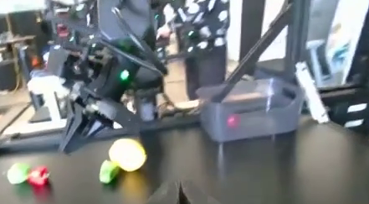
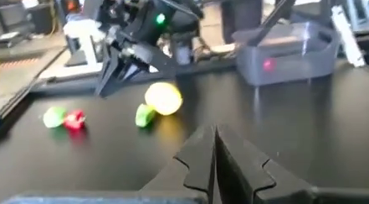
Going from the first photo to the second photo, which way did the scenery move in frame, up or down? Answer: up
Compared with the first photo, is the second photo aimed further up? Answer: no
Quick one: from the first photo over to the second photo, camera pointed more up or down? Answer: down
